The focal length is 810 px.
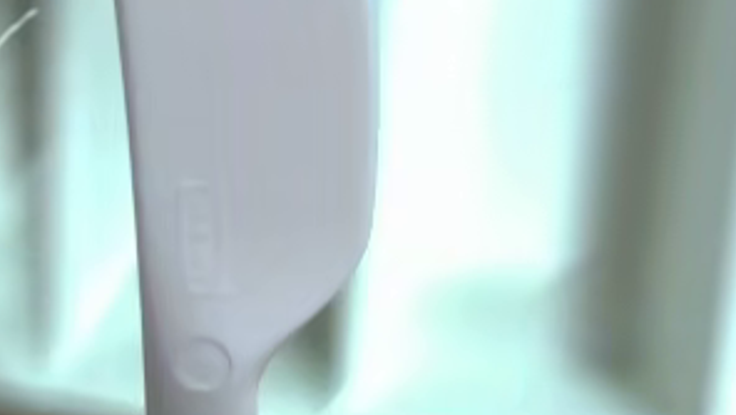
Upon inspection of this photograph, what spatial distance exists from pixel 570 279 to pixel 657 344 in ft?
0.109

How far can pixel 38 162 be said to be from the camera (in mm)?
305

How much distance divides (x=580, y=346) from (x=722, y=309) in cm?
4.3

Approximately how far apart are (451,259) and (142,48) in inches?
8.96

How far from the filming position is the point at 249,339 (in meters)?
0.080

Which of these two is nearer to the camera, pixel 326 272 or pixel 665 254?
pixel 326 272

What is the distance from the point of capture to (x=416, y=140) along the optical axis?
28.5cm

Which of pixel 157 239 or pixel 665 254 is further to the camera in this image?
pixel 665 254

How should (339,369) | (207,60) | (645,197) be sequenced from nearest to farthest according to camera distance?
(207,60)
(339,369)
(645,197)

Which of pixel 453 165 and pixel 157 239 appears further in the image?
pixel 453 165

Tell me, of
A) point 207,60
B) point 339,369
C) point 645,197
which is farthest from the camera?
point 645,197

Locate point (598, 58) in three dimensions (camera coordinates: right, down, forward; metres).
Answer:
(0.071, -0.047, 0.274)

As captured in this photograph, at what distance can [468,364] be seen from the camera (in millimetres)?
290

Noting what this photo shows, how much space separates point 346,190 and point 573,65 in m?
0.214

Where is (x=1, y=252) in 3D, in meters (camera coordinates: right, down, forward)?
(-0.151, 0.018, 0.313)

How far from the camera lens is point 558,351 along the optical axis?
0.288m

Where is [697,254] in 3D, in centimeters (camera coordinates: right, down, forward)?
(10.0, 1.5, 27.5)

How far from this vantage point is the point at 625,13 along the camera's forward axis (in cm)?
27.1

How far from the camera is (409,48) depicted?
0.921 feet

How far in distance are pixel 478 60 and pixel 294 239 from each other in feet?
0.694

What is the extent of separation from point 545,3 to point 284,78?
21.8cm

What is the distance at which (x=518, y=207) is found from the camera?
28.4cm

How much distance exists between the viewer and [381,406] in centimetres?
25.6
